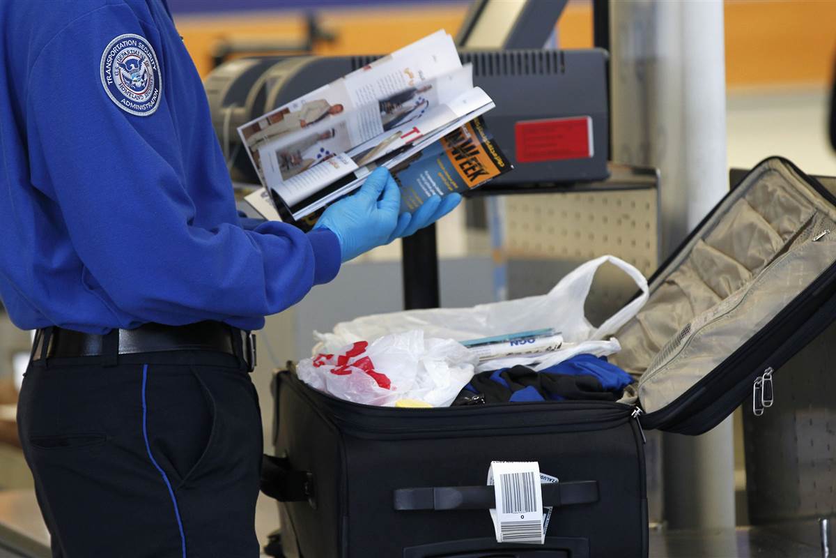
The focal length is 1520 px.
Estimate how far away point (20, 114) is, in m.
1.531
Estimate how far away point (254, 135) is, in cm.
183.6
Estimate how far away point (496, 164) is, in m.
1.791
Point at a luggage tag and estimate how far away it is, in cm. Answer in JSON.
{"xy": [519, 502], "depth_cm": 158.2}
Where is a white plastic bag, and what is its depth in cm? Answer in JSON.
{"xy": [510, 319], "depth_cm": 200.3}
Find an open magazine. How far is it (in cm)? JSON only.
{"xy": [376, 133], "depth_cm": 182.4}
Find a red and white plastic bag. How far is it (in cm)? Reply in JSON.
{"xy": [393, 370], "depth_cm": 171.6}
